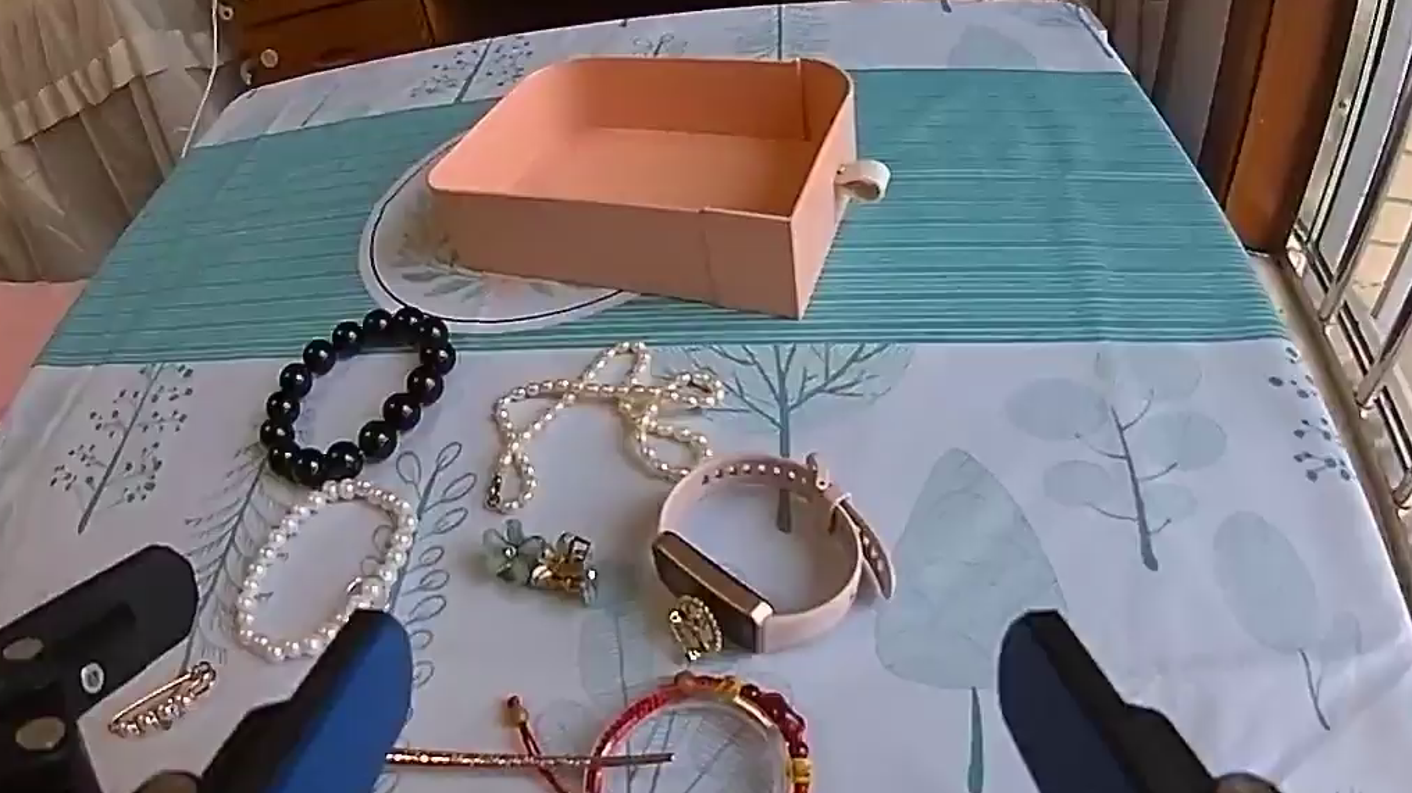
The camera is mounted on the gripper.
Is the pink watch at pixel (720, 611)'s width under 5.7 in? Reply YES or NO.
YES
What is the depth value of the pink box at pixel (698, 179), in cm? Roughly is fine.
I'd say 41 cm.
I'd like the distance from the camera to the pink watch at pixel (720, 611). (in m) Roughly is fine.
The camera is 0.24 m from the pink watch at pixel (720, 611).
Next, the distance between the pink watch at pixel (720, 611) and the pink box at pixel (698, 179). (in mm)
It's about 241 mm.
